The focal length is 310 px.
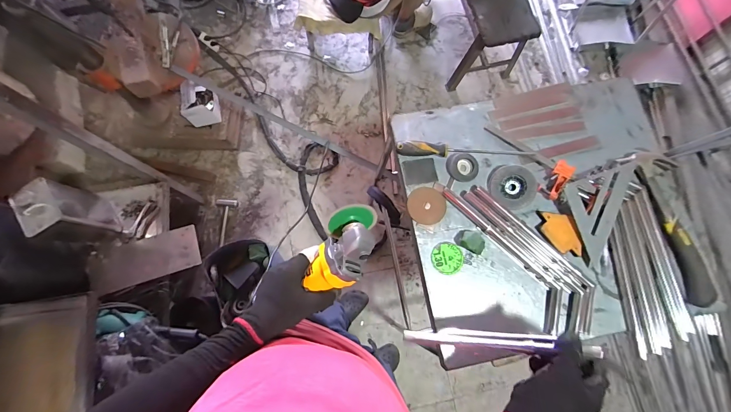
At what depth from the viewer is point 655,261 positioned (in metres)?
0.652

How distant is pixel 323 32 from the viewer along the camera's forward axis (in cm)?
162.2

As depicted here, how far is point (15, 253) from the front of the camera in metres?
0.909

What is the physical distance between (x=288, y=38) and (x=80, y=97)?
3.858 feet

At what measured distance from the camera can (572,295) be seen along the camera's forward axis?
64.2cm

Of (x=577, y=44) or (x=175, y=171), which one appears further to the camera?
(x=577, y=44)

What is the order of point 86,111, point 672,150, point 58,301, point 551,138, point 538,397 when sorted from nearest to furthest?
point 538,397 < point 551,138 < point 58,301 < point 672,150 < point 86,111

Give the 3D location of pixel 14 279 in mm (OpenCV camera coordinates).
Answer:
(-974, 204, 870)

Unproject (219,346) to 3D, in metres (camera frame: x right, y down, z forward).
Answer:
(-0.210, 0.202, 0.452)

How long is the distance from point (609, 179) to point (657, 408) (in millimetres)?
1507

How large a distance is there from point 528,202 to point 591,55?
1.782 metres

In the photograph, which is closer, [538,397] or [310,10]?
[538,397]

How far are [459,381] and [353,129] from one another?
1.374 m

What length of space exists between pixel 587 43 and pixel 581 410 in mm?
2200

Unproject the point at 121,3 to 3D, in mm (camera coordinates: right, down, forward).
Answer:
(-857, -711, 1102)

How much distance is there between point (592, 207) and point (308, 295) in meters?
0.615

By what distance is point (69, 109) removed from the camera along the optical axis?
1.635 m

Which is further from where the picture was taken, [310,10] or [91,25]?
[91,25]

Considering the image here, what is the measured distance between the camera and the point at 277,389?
1.169ft

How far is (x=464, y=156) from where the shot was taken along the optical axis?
696 millimetres

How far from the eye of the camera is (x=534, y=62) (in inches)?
73.34

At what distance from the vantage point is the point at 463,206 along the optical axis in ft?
2.220

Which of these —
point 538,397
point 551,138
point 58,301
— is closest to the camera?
point 538,397
